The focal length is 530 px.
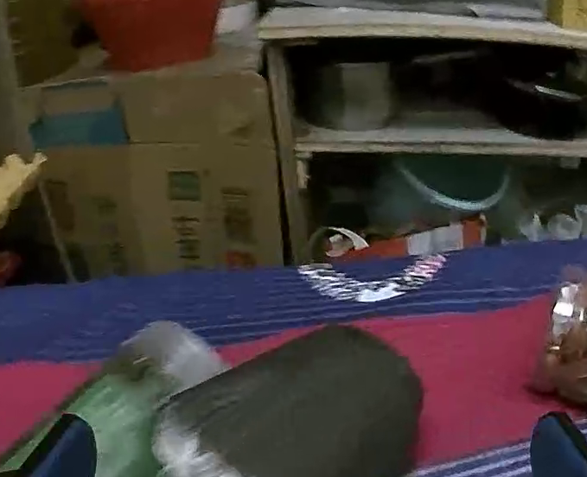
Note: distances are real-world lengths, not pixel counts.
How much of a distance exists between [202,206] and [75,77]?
27.0 centimetres

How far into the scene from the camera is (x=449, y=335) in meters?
0.244

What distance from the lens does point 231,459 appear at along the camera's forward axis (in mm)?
140

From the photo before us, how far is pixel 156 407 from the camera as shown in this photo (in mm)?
168

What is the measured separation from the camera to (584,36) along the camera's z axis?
0.690 metres

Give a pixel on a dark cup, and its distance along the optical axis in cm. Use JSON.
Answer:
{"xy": [311, 438], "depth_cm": 15.0}

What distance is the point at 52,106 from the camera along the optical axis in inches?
27.02

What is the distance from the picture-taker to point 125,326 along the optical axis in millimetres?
265

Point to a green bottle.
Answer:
(104,464)

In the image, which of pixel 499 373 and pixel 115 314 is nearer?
pixel 499 373

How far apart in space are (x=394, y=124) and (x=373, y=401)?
2.621 ft

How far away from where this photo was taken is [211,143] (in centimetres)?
68.9

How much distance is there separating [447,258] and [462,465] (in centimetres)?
12.8

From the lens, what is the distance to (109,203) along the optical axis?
2.461 ft

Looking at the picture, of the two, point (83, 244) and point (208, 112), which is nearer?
point (208, 112)

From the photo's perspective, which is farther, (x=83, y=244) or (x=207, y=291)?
(x=83, y=244)

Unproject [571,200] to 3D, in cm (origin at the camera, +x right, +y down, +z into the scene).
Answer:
(59.6, -8.8, 104.3)

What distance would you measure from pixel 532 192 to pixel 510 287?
86.9 cm

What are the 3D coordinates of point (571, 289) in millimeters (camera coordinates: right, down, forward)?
(117, 20, 204)
